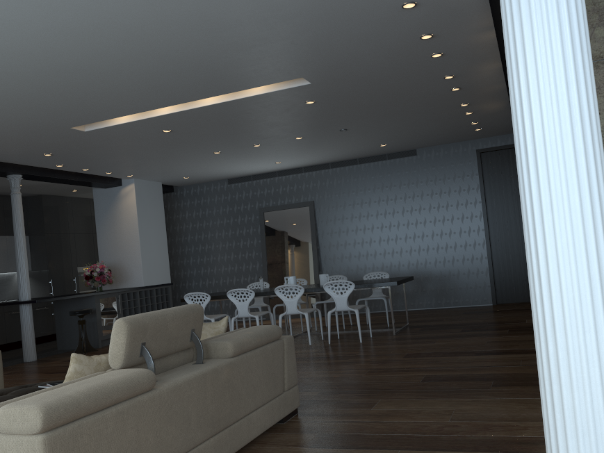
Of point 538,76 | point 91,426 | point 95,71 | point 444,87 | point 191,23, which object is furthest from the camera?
point 444,87

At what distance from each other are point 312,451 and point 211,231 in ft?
32.0

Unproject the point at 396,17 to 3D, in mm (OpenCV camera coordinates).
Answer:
(754, -1668, 4987)

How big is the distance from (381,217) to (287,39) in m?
6.96

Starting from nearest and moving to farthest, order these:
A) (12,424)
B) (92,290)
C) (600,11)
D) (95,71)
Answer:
(12,424) → (600,11) → (95,71) → (92,290)

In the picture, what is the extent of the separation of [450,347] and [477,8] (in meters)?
3.66

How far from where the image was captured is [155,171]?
11.1m

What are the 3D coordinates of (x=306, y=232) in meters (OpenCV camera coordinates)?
(0.08, 0.12, 12.29)

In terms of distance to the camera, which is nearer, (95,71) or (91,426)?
(91,426)

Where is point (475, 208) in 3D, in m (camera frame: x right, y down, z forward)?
(3.12, -0.32, 11.22)

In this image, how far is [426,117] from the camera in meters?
8.93

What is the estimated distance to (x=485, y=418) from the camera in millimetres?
4010

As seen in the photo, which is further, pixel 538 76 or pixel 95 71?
pixel 95 71

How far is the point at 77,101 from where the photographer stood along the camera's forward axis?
249 inches

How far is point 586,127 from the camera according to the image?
1.26m

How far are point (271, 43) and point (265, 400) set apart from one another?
2959mm

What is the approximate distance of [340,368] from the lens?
6.28 meters

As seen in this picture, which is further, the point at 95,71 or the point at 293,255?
the point at 293,255

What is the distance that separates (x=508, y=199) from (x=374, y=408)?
7522mm

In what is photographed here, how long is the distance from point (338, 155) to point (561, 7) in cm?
1020

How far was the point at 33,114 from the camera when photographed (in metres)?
6.66

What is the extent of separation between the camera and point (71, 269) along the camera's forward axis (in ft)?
42.6

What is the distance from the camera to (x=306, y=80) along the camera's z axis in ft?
21.7
